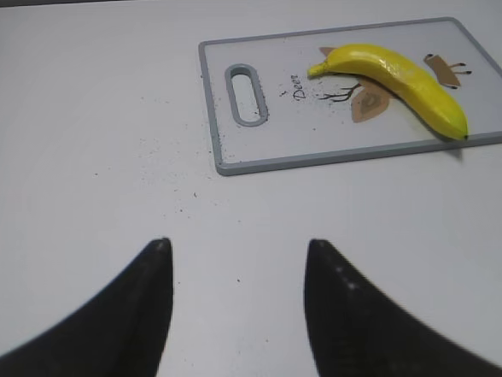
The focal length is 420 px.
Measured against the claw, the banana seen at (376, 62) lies right.
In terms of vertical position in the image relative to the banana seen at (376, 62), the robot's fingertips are further down.
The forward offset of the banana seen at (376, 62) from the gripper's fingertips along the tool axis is 39 cm.
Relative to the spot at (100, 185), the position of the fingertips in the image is lower.
